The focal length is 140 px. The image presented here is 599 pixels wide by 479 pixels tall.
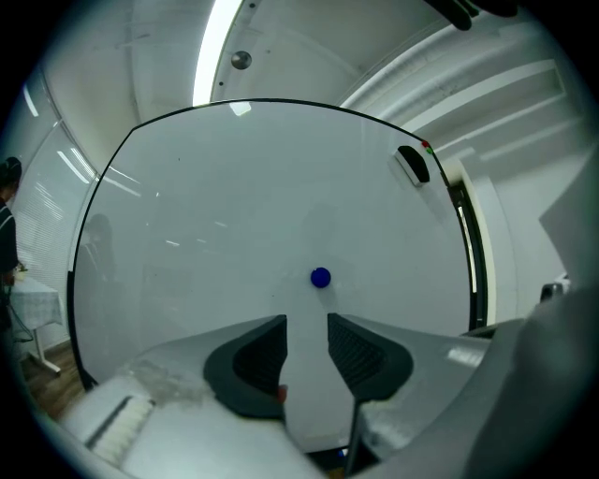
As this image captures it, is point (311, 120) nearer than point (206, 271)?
No

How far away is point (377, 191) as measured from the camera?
261 mm

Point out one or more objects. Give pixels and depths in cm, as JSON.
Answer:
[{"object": "magnet", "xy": [320, 276], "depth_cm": 19.4}]

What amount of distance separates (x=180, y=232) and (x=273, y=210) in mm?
162

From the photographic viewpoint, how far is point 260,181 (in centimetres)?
23.1

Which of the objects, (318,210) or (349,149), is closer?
(318,210)

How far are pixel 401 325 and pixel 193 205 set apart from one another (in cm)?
42.2

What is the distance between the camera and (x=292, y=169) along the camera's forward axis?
0.245 meters

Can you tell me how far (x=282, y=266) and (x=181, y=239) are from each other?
6.77 inches

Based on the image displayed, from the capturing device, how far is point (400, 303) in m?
0.210

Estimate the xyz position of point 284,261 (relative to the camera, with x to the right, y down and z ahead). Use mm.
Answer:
(-24, 30, 203)

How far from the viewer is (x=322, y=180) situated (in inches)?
9.76

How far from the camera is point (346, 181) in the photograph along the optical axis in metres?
0.255

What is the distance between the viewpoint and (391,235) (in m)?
0.240

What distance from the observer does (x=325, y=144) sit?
275 millimetres

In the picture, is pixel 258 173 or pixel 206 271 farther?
pixel 258 173

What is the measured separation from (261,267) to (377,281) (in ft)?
0.614

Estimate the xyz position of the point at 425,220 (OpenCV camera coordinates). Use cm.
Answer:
(28.8, -4.9, 26.6)
